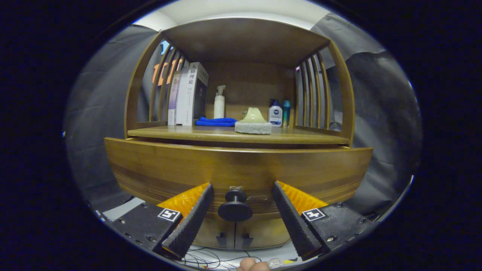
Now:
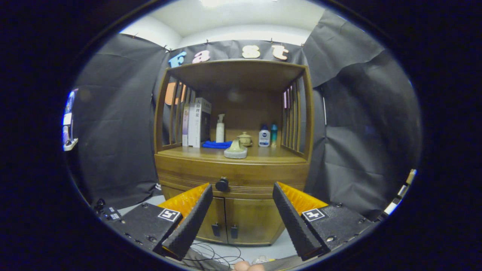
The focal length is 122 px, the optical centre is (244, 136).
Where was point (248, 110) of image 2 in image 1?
[254, 83]
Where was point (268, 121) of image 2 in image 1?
[279, 97]
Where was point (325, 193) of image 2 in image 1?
hidden
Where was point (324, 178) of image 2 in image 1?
hidden
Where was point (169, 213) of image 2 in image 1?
on the gripper
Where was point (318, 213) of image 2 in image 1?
on the gripper
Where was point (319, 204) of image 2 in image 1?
on the gripper
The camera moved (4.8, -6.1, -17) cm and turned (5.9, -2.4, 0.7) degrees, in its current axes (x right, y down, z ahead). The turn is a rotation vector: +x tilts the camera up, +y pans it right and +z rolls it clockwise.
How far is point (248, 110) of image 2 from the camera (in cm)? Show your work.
Match in image 1: (254, 83)
Lens distortion: too large to triangulate
Estimated depth ≈ 75.4 cm
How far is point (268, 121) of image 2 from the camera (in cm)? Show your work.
Match in image 1: (279, 97)
Lens distortion: too large to triangulate
Estimated depth ≈ 75.1 cm
